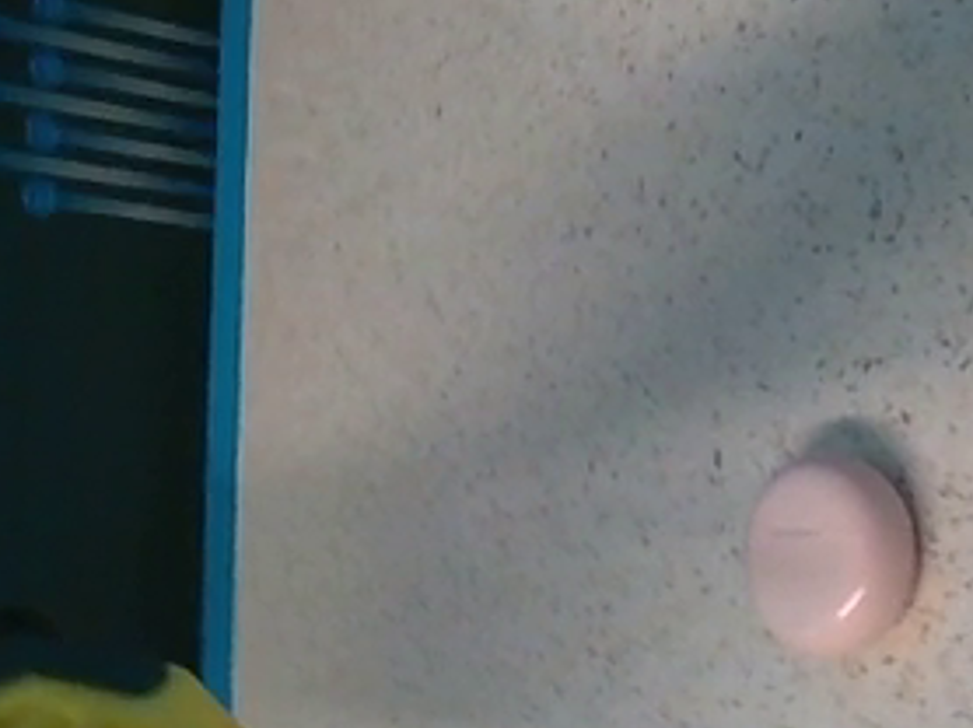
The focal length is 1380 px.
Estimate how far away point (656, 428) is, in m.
0.417
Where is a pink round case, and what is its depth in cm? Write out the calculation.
Location: (834, 554)
Opposite edges: (833, 449), (833, 656)
Apparent size = 656 - 449 = 207 px
Real size ≈ 5.0 cm
Depth = focal length * real size / apparent size = 1380 * 5.0 / 207 = 33.3 cm
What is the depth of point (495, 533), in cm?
49.4
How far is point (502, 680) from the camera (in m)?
0.482
